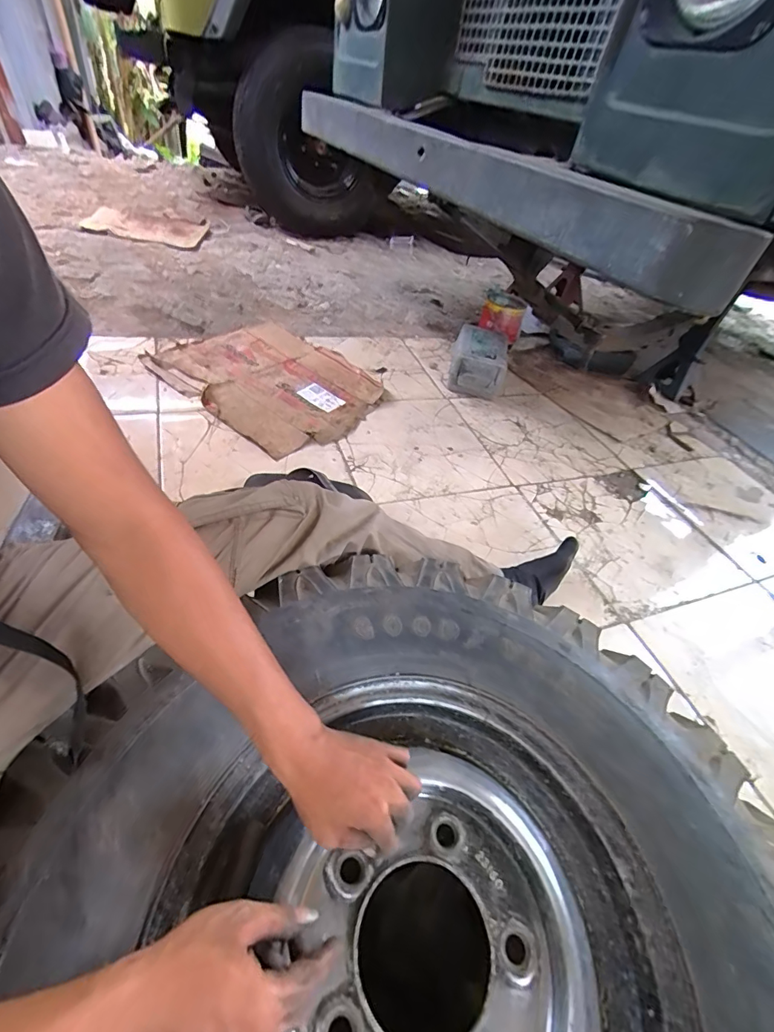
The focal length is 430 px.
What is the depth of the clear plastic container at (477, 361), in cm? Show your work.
Opposite edges: (484, 328), (473, 397)
Actual span ≈ 21.3 cm
Span in the image = √((484 - 473)² + (397 - 328)²) = 70 px
Depth = focal length · actual span / span in the image = 430 · 21.3 / 70 = 130.8 cm
